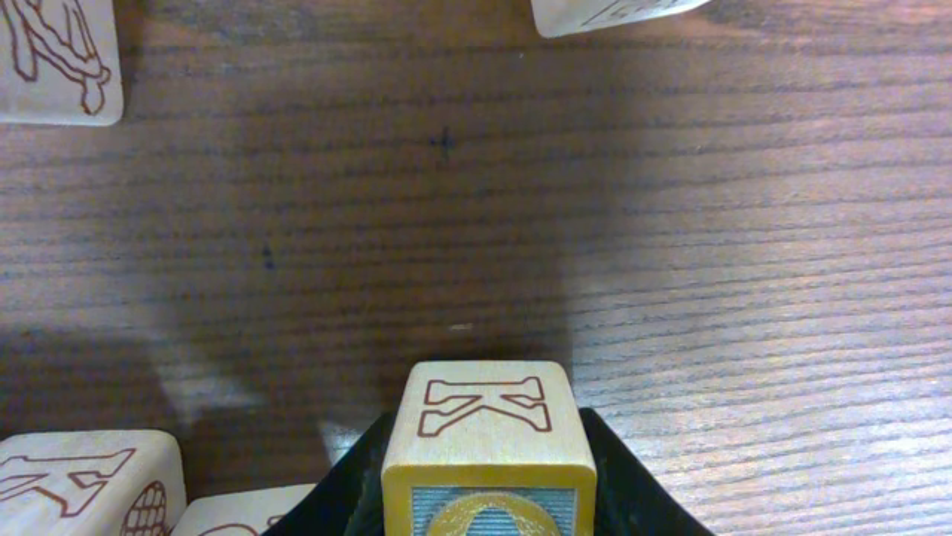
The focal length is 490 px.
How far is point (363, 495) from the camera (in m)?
0.065
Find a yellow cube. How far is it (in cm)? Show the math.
Location: (491, 474)
Edges: (388, 448), (589, 448)
Size in pixels = 589 - 388 = 201 px
Actual size: about 3.0 cm
Distance from the camera = focal length * actual size / size in pixels = 490 * 3.0 / 201 = 7.3 cm
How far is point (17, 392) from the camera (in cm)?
8.7
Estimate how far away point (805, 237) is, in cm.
10.2
